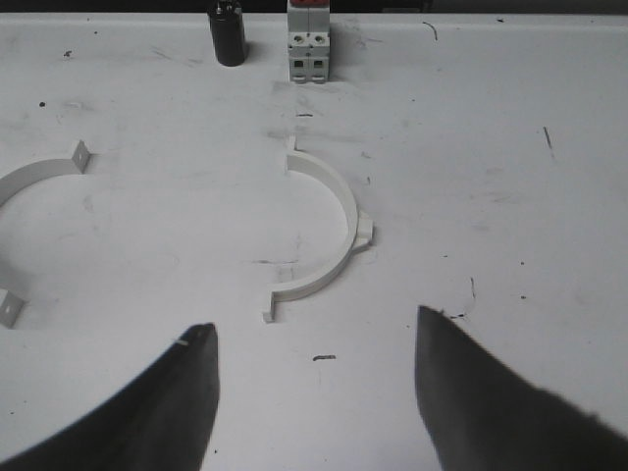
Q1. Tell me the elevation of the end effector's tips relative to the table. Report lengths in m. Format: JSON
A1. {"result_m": 0.209}

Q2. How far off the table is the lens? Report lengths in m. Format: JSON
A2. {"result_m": 0.326}

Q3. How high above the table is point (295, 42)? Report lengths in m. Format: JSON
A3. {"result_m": 0.043}

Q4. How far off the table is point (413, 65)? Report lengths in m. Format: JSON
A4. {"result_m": 0.000}

